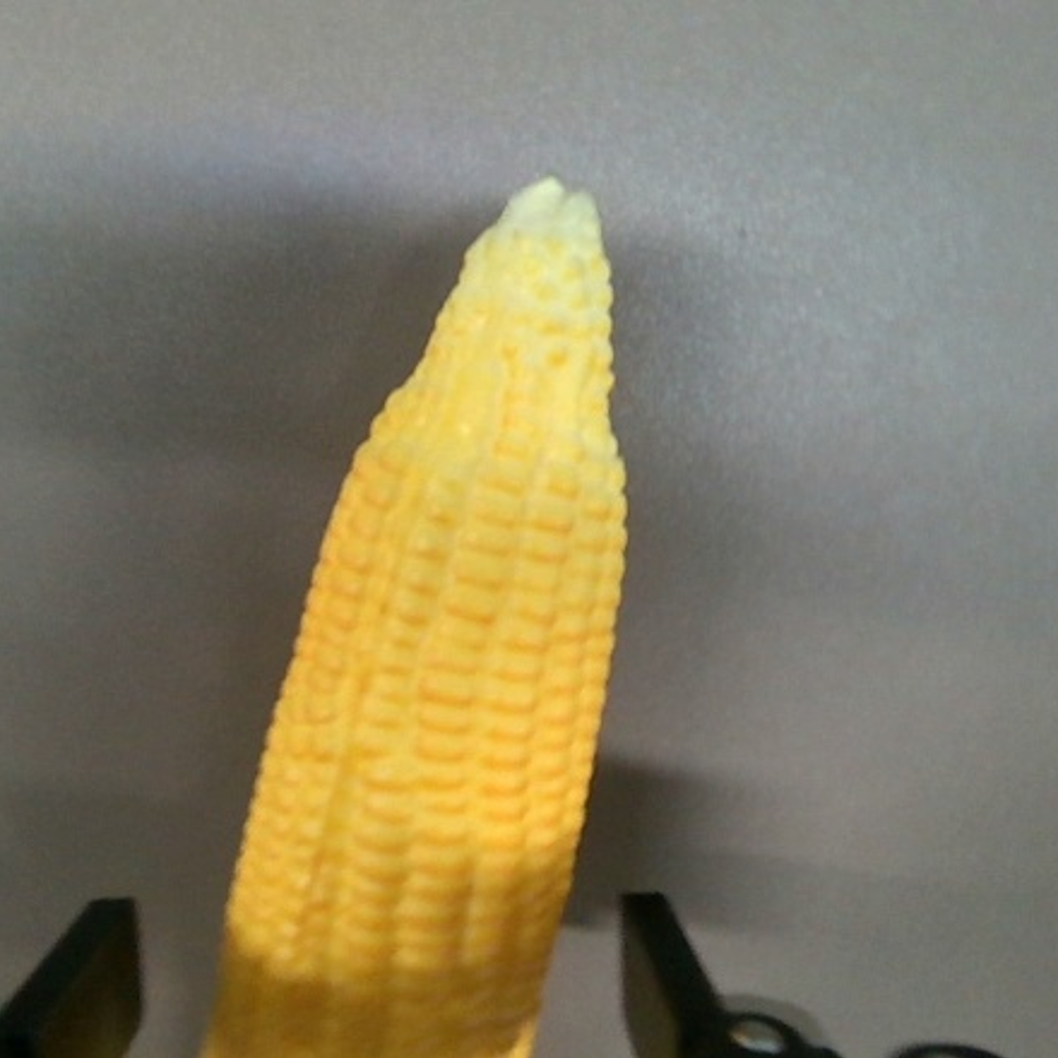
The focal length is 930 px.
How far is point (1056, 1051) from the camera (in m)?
0.168
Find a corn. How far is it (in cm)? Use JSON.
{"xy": [402, 871], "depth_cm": 11.6}
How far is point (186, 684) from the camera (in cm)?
15.8
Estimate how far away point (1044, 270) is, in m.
0.132
